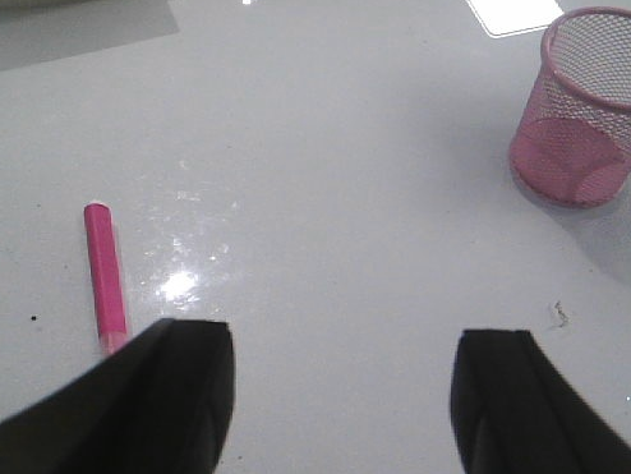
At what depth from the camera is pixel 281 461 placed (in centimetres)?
33.4

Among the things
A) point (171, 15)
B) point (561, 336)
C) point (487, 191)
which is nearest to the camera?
point (561, 336)

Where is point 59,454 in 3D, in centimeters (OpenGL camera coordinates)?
(-3.0, -2.5, -7.6)

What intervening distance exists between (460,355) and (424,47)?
1.440ft

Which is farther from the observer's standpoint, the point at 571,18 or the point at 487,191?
the point at 487,191

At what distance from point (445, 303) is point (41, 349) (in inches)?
9.33

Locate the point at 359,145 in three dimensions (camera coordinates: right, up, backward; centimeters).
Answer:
(3.2, 6.7, -45.1)

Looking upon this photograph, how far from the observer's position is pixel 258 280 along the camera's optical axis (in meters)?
0.392

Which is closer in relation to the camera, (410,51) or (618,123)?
(618,123)

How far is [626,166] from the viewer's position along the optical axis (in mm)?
386

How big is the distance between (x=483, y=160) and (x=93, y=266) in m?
0.269

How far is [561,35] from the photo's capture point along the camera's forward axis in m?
0.380

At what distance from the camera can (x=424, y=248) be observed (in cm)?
40.2

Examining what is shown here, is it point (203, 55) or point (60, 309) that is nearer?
point (60, 309)

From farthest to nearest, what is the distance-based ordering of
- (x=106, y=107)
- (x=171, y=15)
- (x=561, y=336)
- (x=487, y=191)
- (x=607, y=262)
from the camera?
(x=171, y=15), (x=106, y=107), (x=487, y=191), (x=607, y=262), (x=561, y=336)

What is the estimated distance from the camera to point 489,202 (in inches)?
16.56

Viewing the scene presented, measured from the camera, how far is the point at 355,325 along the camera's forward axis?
0.374 m

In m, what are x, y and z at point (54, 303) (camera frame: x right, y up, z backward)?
(-0.156, -0.040, -0.388)

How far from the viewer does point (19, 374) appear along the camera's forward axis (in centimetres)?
36.4

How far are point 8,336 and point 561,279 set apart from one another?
0.333 metres

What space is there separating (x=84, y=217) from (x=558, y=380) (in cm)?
36.4

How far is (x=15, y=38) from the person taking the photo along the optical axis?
51.6cm
